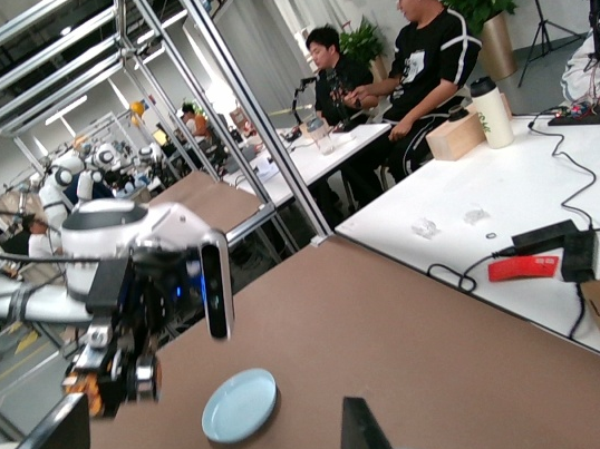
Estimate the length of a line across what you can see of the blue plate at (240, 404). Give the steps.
True span ≈ 18.6 cm
Edge pixels: (208, 439), (272, 376)
Span in the image = √((272 − 208)² + (439 − 376)²) = 90 px
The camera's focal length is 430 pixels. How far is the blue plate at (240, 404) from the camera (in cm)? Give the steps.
Depth = focal length × true span / span in the image = 430 × 18.6 / 90 = 88.9 cm
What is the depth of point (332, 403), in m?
0.81
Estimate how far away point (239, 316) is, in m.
1.28
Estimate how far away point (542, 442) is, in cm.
55.4
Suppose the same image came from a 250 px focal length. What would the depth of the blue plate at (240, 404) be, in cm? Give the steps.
Depth = focal length × true span / span in the image = 250 × 18.6 / 90 = 51.7 cm
